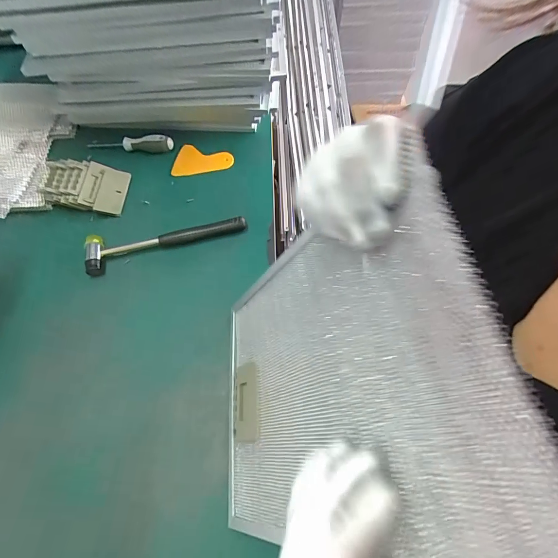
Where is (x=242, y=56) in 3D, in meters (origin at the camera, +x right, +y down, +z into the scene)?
(-0.051, -0.313, 0.485)

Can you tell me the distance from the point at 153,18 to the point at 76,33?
10.9cm

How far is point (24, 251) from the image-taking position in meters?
0.553

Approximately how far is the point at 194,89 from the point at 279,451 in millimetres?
510

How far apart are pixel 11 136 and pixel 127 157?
19.2 centimetres

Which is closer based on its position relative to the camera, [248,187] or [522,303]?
[522,303]

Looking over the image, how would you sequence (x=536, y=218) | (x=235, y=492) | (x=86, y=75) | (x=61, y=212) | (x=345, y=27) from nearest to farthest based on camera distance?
(x=536, y=218)
(x=235, y=492)
(x=86, y=75)
(x=61, y=212)
(x=345, y=27)

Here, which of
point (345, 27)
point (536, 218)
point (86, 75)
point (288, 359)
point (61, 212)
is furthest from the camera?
point (345, 27)

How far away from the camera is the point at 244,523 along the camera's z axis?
0.353 meters

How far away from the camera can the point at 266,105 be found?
0.572 meters

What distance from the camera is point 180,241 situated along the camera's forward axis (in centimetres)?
53.4

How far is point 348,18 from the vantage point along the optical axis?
1.247m

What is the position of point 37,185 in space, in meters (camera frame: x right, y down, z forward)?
(-0.394, -0.152, 0.562)

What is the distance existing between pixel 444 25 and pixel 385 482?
26.6 cm

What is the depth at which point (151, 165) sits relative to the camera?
2.012 ft

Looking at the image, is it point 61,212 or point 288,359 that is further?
point 61,212

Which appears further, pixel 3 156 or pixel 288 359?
pixel 3 156

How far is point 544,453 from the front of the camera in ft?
0.663

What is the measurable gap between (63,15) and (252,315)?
440 millimetres

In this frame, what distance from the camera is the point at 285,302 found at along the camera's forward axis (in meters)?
0.350

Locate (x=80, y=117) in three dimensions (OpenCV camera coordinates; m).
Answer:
(-0.333, -0.271, 0.581)

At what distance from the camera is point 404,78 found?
151.7 centimetres

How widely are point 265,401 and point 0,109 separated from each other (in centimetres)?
71.3
